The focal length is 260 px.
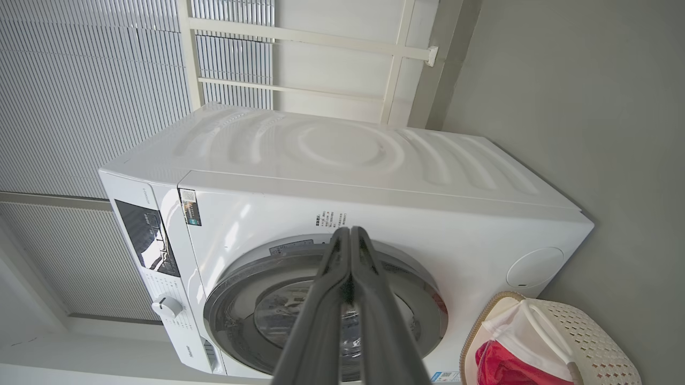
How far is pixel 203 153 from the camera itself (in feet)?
1.604

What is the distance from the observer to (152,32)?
1.063 metres

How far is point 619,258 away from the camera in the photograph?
0.425 m

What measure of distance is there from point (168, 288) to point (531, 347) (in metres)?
0.661

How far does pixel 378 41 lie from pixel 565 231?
106.4cm

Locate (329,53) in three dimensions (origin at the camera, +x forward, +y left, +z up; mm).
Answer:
(1154, 46, 703)

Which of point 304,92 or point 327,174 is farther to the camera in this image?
point 304,92

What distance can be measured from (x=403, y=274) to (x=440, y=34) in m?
1.099

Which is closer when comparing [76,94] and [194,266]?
[194,266]

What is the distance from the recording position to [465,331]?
0.598 meters

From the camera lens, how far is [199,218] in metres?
0.421

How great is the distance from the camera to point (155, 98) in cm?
120.0

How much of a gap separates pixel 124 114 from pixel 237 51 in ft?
2.138

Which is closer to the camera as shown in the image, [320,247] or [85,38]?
[320,247]

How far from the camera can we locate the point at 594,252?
0.468 m

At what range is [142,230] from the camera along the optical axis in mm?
438

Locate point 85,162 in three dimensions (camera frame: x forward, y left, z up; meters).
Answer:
(1.383, 1.370, 0.273)

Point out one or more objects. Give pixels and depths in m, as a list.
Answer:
- basket (599, 331): 0.399 m
- door (428, 299): 0.469 m
